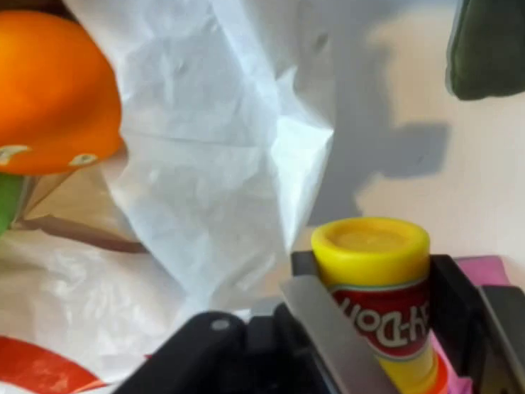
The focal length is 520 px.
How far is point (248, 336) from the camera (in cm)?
11.8
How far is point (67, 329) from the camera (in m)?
0.270
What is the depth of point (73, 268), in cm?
27.9
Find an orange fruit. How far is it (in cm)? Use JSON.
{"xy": [25, 107], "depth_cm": 19.7}
